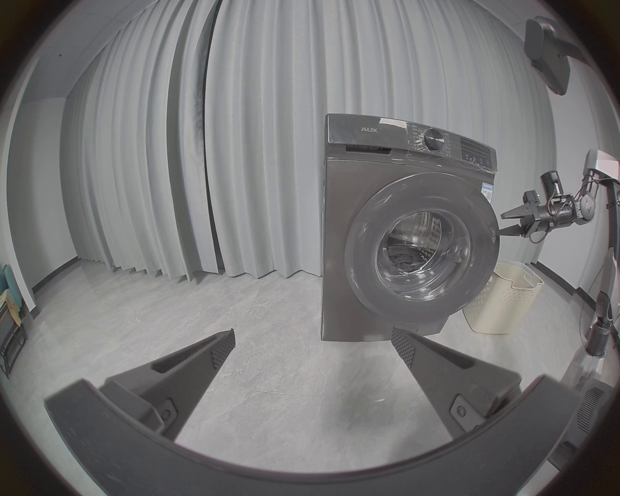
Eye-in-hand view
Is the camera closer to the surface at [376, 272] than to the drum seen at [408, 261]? yep
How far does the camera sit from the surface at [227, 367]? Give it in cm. Estimated at 55.3 cm.
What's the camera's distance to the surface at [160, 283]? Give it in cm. Its depth is about 105.4 cm.
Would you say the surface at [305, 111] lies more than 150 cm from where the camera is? nope
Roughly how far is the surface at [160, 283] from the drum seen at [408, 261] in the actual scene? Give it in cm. I'd say 166.1 cm.
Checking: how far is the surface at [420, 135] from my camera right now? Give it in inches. It's roughly 13.5 in from the lens.
